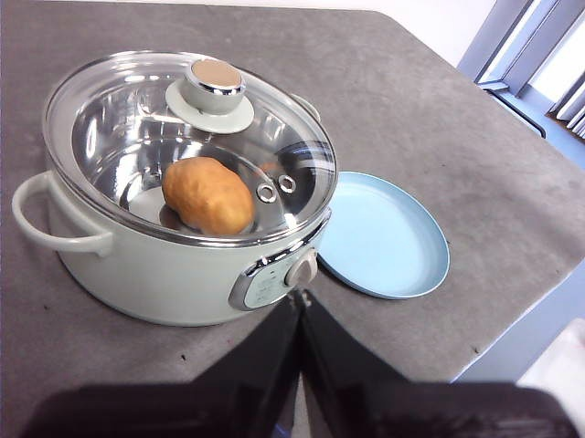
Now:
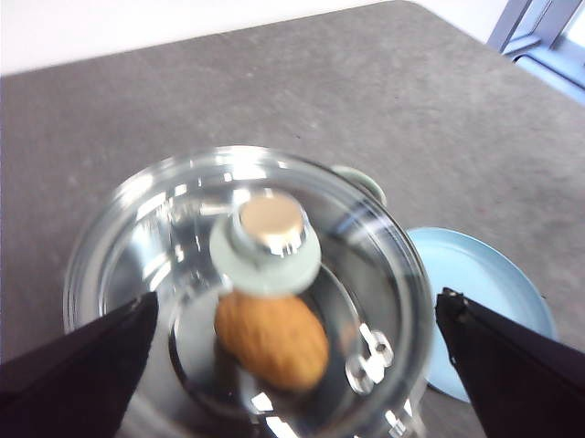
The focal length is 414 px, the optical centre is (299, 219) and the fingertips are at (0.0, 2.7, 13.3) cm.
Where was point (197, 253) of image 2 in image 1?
[161, 144]
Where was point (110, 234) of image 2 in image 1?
[92, 88]
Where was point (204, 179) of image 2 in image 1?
[172, 75]
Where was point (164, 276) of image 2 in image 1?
[133, 150]
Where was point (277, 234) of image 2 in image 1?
[219, 85]
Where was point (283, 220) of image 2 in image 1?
[226, 78]
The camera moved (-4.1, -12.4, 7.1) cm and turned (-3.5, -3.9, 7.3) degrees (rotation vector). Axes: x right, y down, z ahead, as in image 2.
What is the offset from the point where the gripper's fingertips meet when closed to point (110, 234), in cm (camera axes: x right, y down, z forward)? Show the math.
In image 1: (92, 88)
Lens distortion: small
Corrected for the turn = (92, 88) rotated by (3.5, 3.9, -7.3) degrees = (106, 90)
Shift in y = 90 - 234 = -144 px
Pixels from centre = 90 - 219 = -129 px
Depth = (focal length * move down - pixels from centre * move ahead) / shift = (414 * (-12.4) - (-129) * 7.1) / (-144) = (-5133.6 - (-915.9)) / (-144) = -4217.7 / (-144) = 29.3 cm
Right of the camera = (x - centre x) * depth / focal length = (110 - 299) * 29.3 / 414 = -13.4 cm
Down from the camera = (y - centre y) * depth / focal length = (234 - 219) * 29.3 / 414 = 1.1 cm
Offset = (right, down, depth) - fingertips = (-13.4, 1.1, 29.3) - (0.0, 2.7, 13.3) = (-13.4, -1.6, 16.0) cm
Between the fingers? no
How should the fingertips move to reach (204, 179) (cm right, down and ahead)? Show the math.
In image 1: (172, 75)
Lens distortion: small
Corrected for the turn = (172, 75) rotated by (3.5, 3.9, -7.3) degrees = (181, 65)
Shift in y = 65 - 179 = -114 px
Pixels from centre = 65 - 219 = -154 px
Depth = (focal length * move down - pixels from centre * move ahead) / shift = (414 * (-12.4) - (-154) * 7.1) / (-114) = (-5133.6 - (-1093.4)) / (-114) = -4040.2 / (-114) = 35.4 cm
Right of the camera = (x - centre x) * depth / focal length = (204 - 299) * 35.4 / 414 = -8.1 cm
Down from the camera = (y - centre y) * depth / focal length = (179 - 219) * 35.4 / 414 = -3.4 cm
Offset = (right, down, depth) - fingertips = (-8.1, -3.4, 35.4) - (0.0, 2.7, 13.3) = (-8.1, -6.1, 22.1) cm
Between the fingers? no
